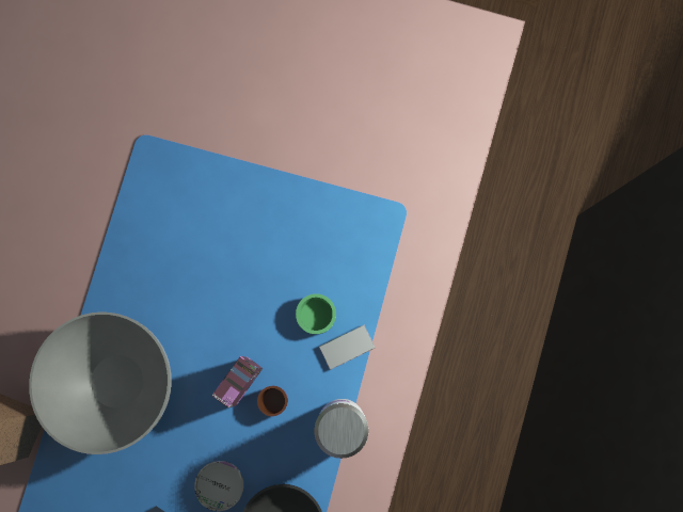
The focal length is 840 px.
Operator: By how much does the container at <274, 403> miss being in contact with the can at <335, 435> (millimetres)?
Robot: 37
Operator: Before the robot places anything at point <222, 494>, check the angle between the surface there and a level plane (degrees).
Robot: 0
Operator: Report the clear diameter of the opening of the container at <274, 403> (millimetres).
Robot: 28
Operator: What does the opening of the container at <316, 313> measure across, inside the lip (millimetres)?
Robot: 37
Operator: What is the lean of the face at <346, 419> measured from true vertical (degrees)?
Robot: 90
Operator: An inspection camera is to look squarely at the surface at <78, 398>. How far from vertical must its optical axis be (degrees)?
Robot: 43
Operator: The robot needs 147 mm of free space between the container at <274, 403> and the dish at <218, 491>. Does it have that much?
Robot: no
